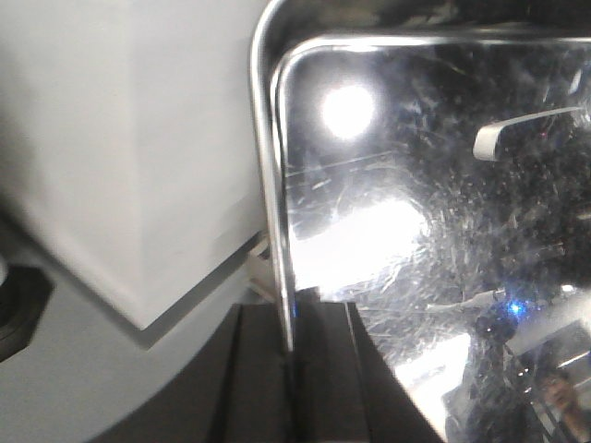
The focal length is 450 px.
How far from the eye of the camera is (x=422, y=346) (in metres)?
0.162

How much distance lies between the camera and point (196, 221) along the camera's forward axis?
0.983 metres

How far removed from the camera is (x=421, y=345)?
0.530ft

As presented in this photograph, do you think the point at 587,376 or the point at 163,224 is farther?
the point at 163,224

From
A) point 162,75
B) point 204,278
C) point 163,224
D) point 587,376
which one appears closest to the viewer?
point 587,376

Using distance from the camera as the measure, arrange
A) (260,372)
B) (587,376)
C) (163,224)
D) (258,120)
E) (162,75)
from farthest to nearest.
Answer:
(163,224), (162,75), (587,376), (258,120), (260,372)

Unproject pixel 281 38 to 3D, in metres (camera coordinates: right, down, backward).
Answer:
(-0.001, -0.056, -0.157)

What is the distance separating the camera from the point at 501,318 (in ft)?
0.559

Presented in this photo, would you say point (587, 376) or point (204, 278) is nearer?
point (587, 376)

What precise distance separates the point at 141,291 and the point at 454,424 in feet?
2.769

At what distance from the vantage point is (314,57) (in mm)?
162

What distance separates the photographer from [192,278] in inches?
42.80

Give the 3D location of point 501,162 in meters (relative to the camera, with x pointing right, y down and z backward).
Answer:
(0.085, -0.015, -0.179)

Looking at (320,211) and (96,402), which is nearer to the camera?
(320,211)

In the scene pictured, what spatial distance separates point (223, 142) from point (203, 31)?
0.798ft

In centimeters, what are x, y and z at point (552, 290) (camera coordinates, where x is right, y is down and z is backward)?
(10.4, 3.5, -17.9)

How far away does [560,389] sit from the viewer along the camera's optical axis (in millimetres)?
169

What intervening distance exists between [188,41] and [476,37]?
1.845 ft

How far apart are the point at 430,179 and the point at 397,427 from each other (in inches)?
4.35

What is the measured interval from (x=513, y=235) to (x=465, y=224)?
0.92 inches

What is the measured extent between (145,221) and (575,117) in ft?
2.501

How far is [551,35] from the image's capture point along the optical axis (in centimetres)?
18.9

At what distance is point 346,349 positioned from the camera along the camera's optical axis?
9.0 centimetres
